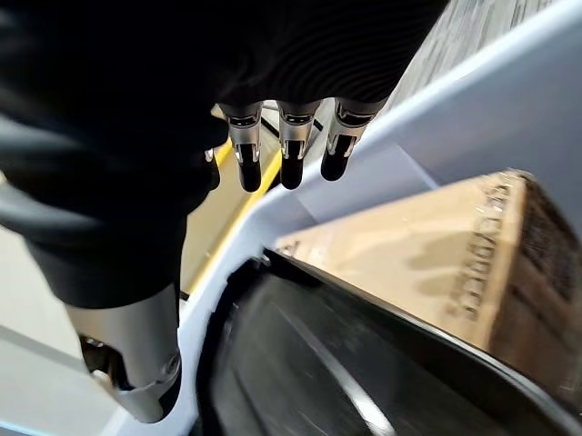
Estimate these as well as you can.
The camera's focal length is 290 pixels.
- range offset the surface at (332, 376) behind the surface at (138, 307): 6.3 centimeters.
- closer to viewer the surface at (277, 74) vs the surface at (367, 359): The surface at (277, 74).
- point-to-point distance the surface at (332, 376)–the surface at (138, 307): 9.9 centimeters.
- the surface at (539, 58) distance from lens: 13.4 centimeters.
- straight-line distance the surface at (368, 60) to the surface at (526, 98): 13.3 centimeters.
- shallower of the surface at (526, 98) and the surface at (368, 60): The surface at (368, 60).
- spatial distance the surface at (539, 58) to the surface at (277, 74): 14.5 centimeters.
